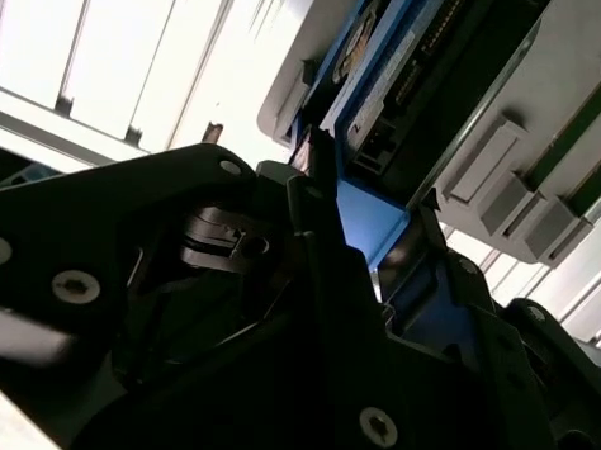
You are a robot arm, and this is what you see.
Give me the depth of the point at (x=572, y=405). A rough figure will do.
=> 4 inches
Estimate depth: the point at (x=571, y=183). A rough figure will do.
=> 11 inches
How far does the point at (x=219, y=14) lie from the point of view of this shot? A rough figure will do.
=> 10 inches
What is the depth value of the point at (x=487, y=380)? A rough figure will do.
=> 3 inches
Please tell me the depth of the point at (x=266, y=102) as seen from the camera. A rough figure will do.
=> 11 inches
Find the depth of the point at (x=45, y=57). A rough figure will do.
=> 11 inches
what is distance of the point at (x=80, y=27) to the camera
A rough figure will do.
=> 10 inches
